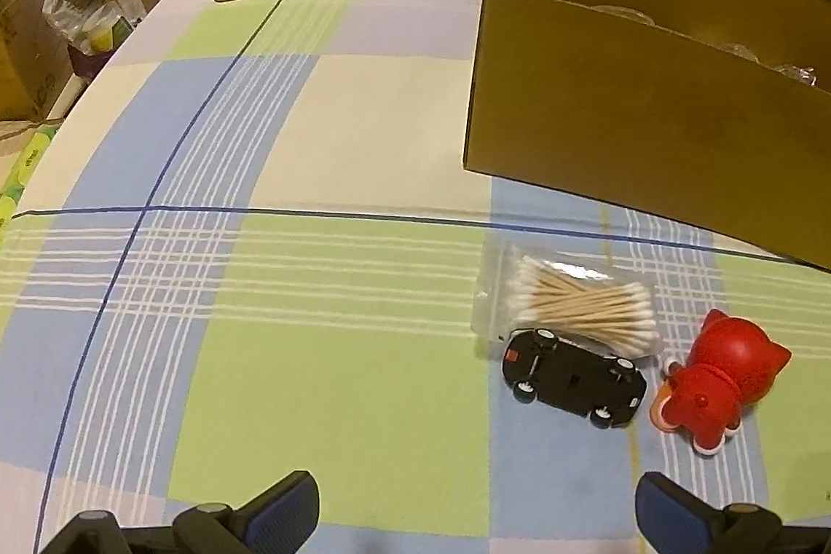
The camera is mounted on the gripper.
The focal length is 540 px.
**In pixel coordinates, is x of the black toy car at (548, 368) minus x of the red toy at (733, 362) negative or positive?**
negative

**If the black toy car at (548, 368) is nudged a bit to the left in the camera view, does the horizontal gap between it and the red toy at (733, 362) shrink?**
no

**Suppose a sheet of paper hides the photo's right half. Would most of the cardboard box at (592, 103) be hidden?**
yes

